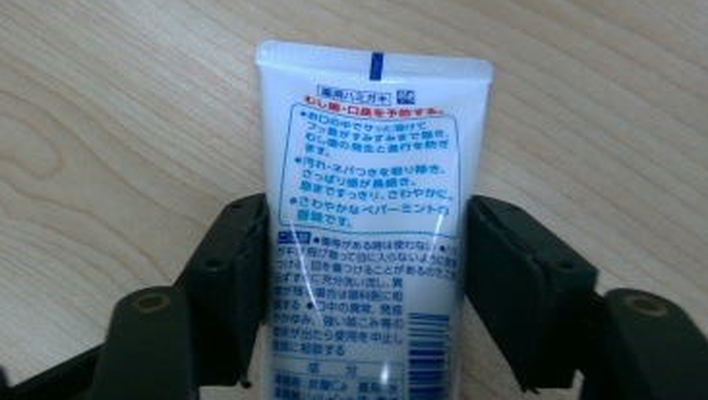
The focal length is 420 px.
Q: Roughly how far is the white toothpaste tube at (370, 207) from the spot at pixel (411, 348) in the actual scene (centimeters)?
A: 2.7 cm.
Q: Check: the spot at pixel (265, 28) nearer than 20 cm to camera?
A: Yes.
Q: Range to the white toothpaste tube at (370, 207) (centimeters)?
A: 8.3 cm.
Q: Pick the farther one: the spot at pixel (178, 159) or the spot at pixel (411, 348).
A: The spot at pixel (178, 159).
